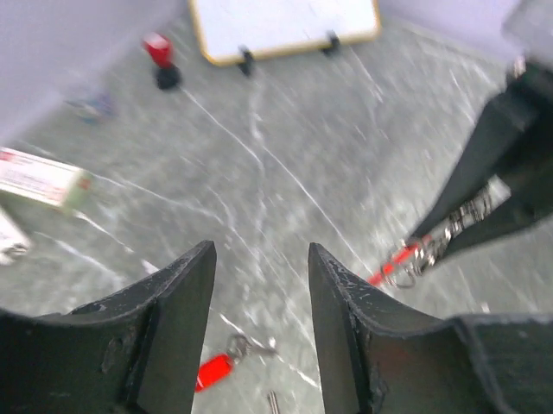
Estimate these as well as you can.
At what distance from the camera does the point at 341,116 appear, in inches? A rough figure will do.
20 in.
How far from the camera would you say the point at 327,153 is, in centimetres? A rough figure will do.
48 cm.
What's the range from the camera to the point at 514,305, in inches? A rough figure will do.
15 in.
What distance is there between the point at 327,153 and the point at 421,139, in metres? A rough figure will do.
0.14 m.
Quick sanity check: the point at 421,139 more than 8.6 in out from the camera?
Yes.
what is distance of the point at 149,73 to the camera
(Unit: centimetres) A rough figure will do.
54 cm.
